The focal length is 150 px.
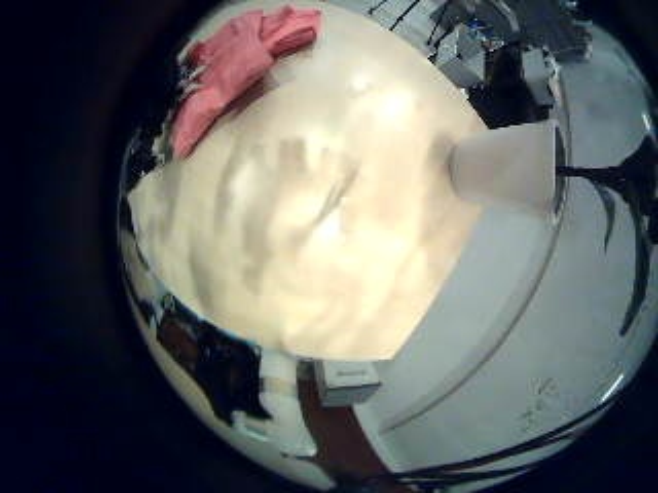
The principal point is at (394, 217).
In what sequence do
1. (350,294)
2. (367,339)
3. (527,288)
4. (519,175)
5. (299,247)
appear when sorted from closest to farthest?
(519,175) → (299,247) → (350,294) → (367,339) → (527,288)

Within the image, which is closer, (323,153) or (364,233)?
(323,153)

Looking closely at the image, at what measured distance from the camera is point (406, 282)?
1.118 feet

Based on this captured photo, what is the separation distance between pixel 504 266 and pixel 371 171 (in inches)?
30.23

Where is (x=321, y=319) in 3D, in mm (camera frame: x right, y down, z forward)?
(-155, 217, 270)

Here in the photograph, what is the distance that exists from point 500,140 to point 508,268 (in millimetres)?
668

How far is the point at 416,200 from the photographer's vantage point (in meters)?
0.305

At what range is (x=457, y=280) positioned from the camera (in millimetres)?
812

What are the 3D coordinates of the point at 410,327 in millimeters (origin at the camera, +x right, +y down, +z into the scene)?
(45, 323, 390)

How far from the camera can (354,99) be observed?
21.4 cm

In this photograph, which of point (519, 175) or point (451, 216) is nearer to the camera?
point (519, 175)

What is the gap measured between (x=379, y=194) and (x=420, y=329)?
0.973m

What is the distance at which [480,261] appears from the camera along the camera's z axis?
75.2 centimetres

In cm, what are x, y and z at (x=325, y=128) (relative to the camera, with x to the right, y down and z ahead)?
(-10.8, -13.9, 20.8)

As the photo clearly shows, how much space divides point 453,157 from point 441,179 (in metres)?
0.058

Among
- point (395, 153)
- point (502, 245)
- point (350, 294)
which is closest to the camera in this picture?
point (395, 153)

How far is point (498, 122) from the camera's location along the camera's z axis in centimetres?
84.3

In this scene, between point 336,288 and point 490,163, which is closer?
point 490,163

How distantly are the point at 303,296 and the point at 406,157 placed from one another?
32.9cm

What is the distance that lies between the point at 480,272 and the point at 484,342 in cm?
36.4

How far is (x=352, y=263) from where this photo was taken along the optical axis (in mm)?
276

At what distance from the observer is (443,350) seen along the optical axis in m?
0.671

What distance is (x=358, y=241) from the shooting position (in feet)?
0.892
